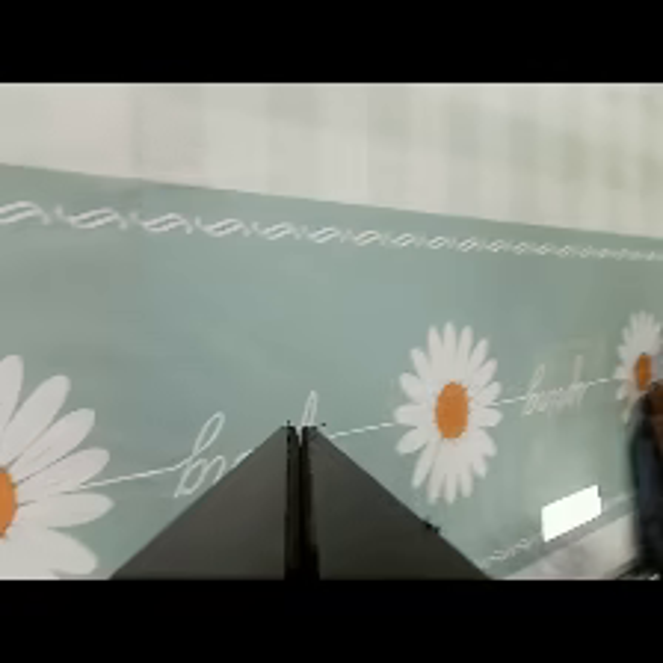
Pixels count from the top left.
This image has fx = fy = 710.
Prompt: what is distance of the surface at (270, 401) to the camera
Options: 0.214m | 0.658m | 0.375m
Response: 0.375m

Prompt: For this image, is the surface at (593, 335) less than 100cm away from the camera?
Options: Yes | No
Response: Yes

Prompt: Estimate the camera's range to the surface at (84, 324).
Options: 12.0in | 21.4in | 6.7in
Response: 12.0in

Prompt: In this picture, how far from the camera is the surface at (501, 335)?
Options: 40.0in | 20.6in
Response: 20.6in

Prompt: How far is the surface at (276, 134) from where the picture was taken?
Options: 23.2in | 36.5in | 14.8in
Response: 14.8in

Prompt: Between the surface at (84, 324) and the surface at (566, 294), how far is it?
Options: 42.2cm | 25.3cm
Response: 42.2cm

